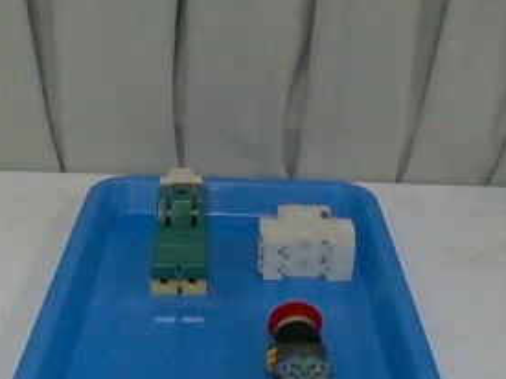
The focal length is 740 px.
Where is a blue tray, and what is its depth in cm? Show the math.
Pixel: (122, 359)
Endpoints: (45, 304), (416, 314)
Apparent size = √((416 − 45)² + (314 − 304)²) = 371 px
Real size ≈ 25.9 cm
Distance = focal length × real size ÷ apparent size = 740 × 25.9 ÷ 371 = 51.7 cm
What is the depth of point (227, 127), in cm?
73.4
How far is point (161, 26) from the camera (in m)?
0.676
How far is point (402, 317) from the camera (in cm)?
51.0
